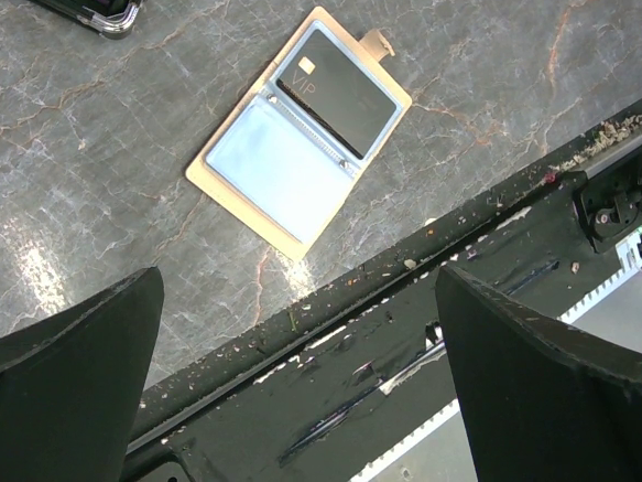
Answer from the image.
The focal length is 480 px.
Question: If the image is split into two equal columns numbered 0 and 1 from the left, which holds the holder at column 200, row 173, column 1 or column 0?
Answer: column 0

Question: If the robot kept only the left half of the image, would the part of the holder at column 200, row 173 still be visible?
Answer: yes

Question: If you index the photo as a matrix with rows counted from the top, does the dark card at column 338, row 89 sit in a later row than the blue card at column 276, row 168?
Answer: no

